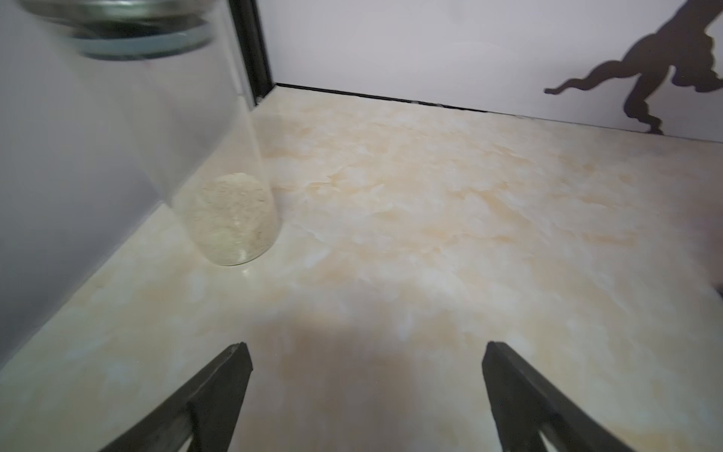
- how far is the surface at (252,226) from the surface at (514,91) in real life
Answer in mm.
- 423 mm.
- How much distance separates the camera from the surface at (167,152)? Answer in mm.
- 127 mm.
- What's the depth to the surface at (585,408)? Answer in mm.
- 145 mm.
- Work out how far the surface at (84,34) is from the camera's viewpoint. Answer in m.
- 0.092 m.
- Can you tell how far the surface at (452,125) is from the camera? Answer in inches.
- 13.7 in.
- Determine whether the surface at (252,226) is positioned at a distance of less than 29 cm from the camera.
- Yep.
